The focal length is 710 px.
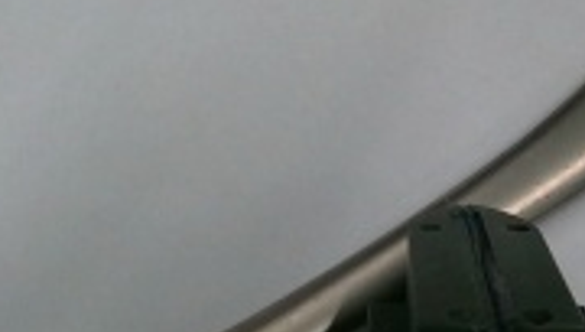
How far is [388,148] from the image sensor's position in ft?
0.419

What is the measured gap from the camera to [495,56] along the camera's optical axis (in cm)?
13.7

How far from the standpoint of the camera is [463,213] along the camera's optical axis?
0.317 ft

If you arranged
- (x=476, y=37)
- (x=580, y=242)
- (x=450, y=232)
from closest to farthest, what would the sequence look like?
(x=450, y=232), (x=580, y=242), (x=476, y=37)

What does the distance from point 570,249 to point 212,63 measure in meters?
0.075

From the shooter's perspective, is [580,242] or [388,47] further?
[388,47]

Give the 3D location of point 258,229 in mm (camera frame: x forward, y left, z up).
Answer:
(122, 5, -11)

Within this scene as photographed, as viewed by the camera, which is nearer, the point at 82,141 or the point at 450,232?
the point at 450,232

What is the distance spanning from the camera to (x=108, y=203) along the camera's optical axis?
127 mm

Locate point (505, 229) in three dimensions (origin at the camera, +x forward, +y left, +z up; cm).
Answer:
(9.1, -2.8, -0.8)

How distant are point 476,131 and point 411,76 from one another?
0.057ft

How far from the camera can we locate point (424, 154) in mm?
127

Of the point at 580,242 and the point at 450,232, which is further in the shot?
the point at 580,242

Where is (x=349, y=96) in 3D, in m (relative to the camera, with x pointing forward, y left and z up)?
(0.135, -0.011, 0.013)

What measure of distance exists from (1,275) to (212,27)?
60 millimetres

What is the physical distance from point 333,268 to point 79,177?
4.8 cm

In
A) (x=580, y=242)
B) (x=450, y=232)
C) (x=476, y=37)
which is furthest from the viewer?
(x=476, y=37)

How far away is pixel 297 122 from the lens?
0.132m

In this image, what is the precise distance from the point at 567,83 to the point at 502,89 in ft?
0.043

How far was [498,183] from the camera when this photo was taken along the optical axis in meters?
0.118

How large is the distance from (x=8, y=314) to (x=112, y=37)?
0.185ft

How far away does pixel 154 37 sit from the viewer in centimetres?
14.5

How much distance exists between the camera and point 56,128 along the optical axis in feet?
0.445
